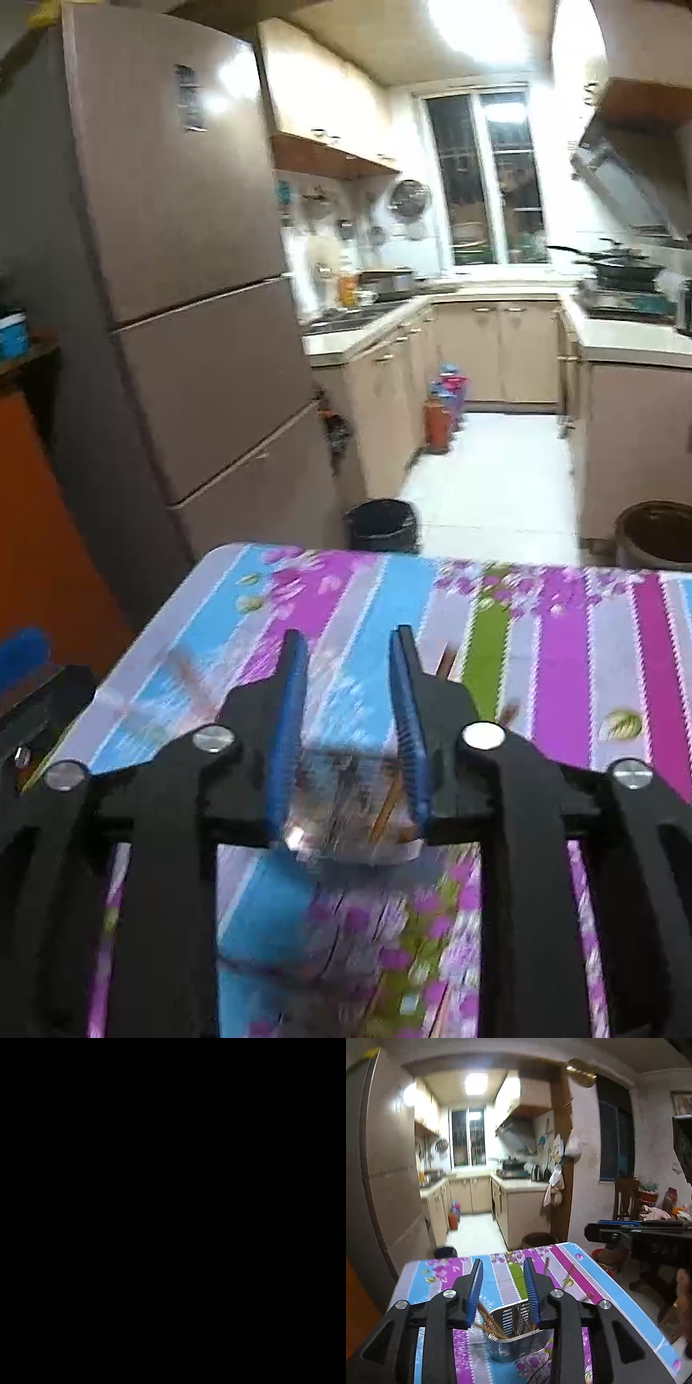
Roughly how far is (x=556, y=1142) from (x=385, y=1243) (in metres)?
1.57

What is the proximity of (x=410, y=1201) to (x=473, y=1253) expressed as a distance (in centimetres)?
121.7

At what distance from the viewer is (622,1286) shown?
129.7 centimetres

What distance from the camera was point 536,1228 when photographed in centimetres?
190.3

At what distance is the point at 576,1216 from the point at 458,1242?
160.5cm

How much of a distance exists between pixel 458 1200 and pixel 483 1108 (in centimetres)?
206.8

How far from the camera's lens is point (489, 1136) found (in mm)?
3206

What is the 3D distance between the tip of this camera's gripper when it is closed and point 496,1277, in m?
0.46

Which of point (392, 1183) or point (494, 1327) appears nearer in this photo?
point (494, 1327)

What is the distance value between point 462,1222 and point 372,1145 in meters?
2.46

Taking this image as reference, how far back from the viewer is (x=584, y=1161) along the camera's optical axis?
145.6 cm

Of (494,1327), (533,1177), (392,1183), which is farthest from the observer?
(533,1177)

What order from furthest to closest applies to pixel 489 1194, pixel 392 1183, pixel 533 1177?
pixel 489 1194 > pixel 533 1177 > pixel 392 1183

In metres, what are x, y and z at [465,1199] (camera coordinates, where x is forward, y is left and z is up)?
(3.027, 1.013, 0.234)

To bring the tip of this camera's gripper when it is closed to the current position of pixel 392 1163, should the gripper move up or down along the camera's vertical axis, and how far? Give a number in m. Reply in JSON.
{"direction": "up", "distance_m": 0.311}

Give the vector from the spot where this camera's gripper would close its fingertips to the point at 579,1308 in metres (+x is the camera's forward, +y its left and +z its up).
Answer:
(-0.063, -0.043, -0.005)

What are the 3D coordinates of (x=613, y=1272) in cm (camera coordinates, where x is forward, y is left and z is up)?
(151.0, -106.2, -65.7)

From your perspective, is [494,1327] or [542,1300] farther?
[494,1327]

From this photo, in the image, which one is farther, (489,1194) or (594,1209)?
(489,1194)

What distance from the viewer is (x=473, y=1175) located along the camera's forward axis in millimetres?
2967

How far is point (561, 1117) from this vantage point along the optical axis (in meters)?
1.38

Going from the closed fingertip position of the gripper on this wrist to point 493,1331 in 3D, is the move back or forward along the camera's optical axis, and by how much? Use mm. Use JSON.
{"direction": "forward", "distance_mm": 94}

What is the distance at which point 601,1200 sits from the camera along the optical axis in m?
1.68

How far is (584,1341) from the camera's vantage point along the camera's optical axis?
293mm

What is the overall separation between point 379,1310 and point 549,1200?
5.737 ft

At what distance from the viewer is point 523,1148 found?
2351mm

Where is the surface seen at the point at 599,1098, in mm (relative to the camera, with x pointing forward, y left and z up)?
(1371, -942, 1279)
